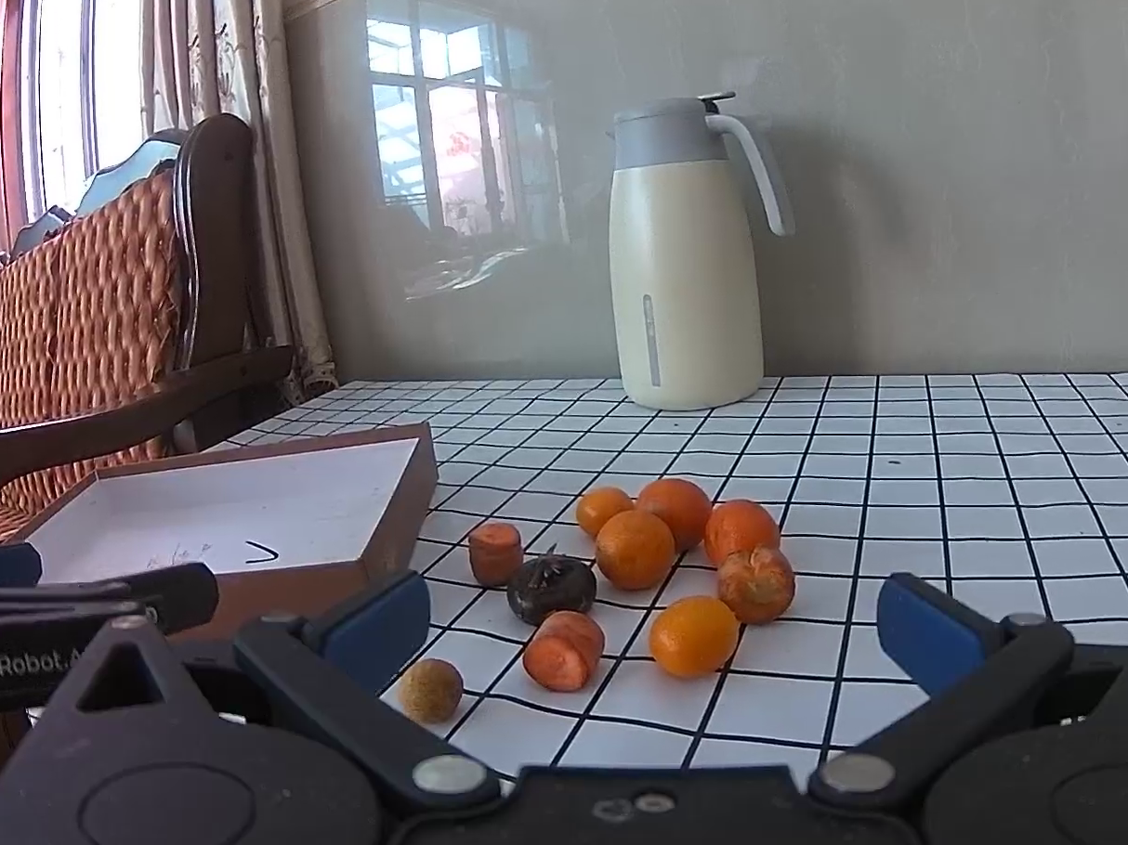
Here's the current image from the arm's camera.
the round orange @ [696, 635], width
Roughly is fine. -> 36 millimeters
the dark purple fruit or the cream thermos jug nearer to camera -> the dark purple fruit
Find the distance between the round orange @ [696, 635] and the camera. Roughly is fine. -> 265 millimeters
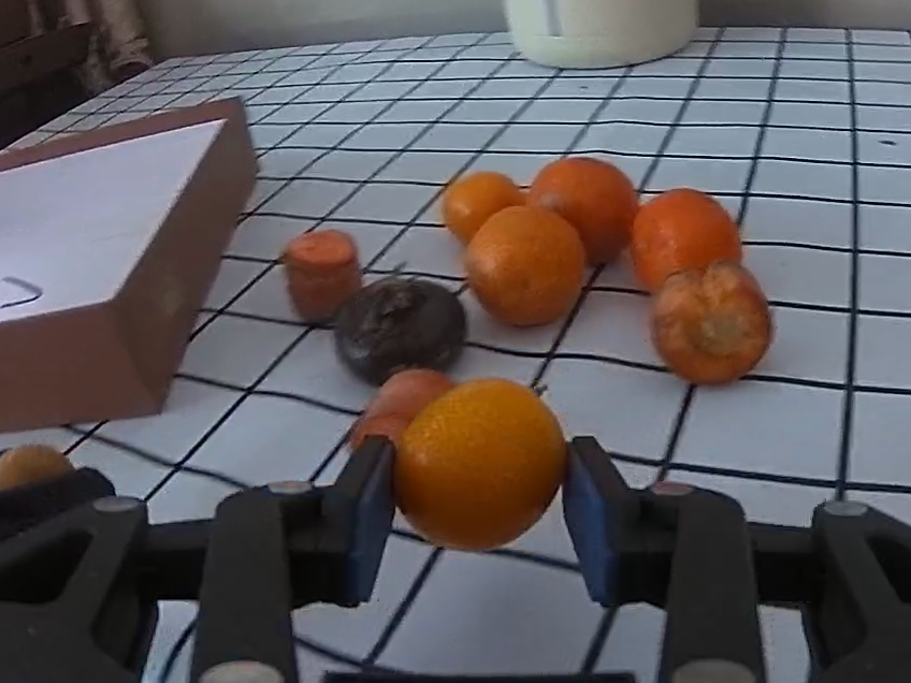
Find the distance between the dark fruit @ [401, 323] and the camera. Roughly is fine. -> 244 millimeters
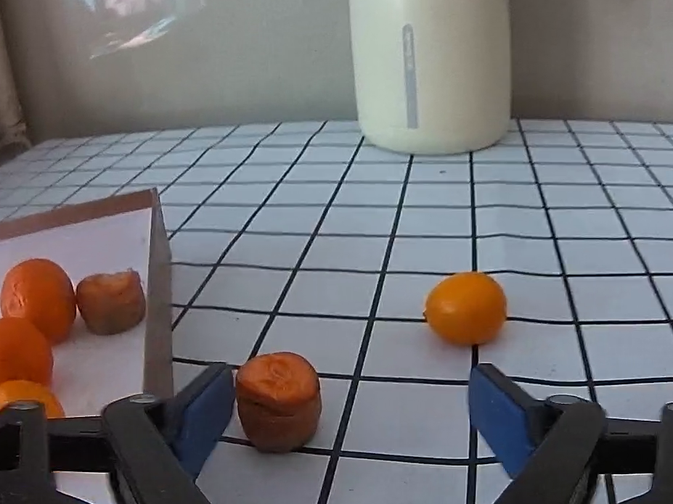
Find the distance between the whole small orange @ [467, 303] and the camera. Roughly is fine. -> 212 millimeters
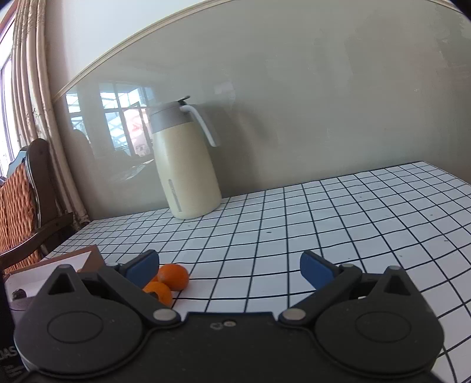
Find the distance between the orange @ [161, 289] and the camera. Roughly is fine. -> 237 millimeters
